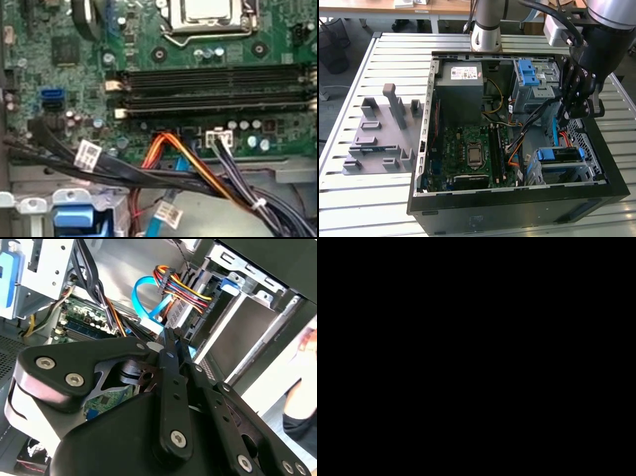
**What's the depth of the point at (208, 223) in this frame (cm)?**
That's 35.5 cm.

**What's the 3D distance the point at (46, 198) to the point at (194, 27) (cm)?**
It's about 19.5 cm.

**Depth of the point at (130, 201) from the viewer (cm)?**
That's 28.5 cm.

**camera to the point at (226, 226) distance pls
Answer in cm.**
Roughly 35.4 cm.

**How far does the camera sit from the point at (180, 232) (cm)?**
Its depth is about 35.4 cm.

**From the point at (130, 201), how far is the point at (208, 223) (cm)?**
My estimate is 9.5 cm.

**How far back from the lens is the point at (46, 198) (cm)?**
Looks like 20.2 cm.

**distance the point at (180, 232) and the point at (182, 39)
Answer in cm.**
approx 15.2 cm

